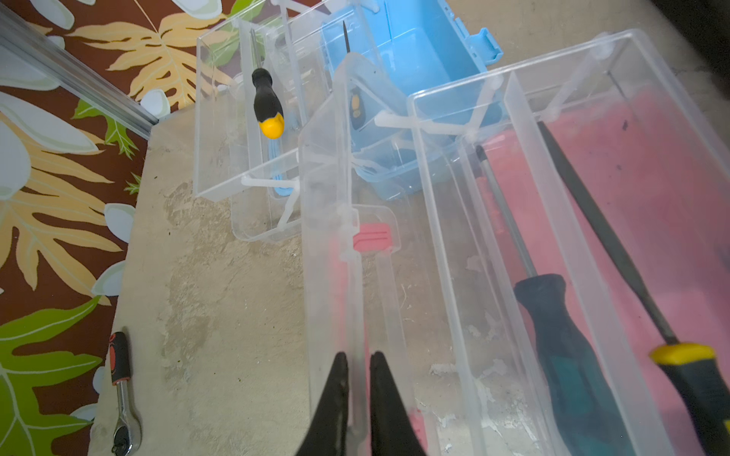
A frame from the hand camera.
Input: From the hand camera, give the thin screwdriver @ (267, 105)'s vertical offset from the gripper centerline.
Output: Up by 2.9 inches
Input: Relative to the gripper, how far over to the left or right is the thin screwdriver @ (267, 105)?
Output: Left by 3.7 inches
Input: The thin screwdriver @ (267, 105) — depth?
Output: Approx. 9.9 inches
